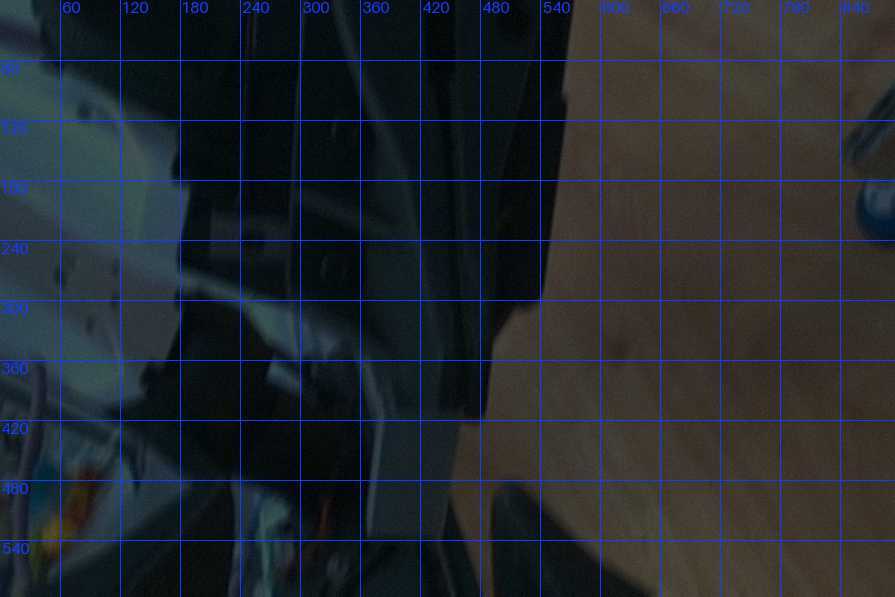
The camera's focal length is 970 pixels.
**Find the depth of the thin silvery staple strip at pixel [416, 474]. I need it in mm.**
155

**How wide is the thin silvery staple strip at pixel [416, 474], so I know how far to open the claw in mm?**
13

